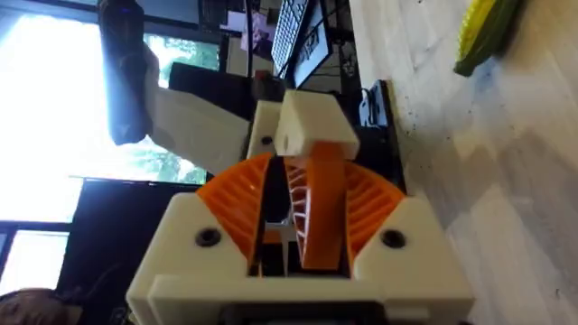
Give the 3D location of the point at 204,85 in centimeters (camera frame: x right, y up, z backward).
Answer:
(-8.4, 6.9, -31.3)

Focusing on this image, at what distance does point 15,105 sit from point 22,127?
0.21 metres

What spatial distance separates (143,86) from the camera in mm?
275

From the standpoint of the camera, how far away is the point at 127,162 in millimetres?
2500

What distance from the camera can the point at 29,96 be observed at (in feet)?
8.21

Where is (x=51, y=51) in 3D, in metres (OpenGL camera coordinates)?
(-1.999, 0.879, -2.728)

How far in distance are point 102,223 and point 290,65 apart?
1463mm

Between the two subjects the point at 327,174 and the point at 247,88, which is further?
the point at 247,88

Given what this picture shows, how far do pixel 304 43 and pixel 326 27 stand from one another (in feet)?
0.37

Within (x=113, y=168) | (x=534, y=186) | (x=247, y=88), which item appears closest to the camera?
(x=534, y=186)

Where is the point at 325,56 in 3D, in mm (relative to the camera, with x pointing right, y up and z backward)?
(78, 245, -796)

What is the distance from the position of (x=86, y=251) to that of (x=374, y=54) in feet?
6.01

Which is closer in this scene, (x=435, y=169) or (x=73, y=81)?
(x=435, y=169)

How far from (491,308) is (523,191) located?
0.303 ft

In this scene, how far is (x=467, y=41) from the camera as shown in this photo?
267 mm

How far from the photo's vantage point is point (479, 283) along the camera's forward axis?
0.869 feet

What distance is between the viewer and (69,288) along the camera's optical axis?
5.357 ft

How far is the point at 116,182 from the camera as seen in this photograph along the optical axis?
1.97 meters

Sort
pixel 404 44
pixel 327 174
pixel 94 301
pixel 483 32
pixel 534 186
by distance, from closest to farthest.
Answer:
pixel 327 174
pixel 534 186
pixel 483 32
pixel 404 44
pixel 94 301

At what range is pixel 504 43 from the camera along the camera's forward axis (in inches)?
10.50

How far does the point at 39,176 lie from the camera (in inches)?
88.50

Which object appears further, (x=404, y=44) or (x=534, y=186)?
(x=404, y=44)

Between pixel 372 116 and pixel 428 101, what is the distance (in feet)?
0.38
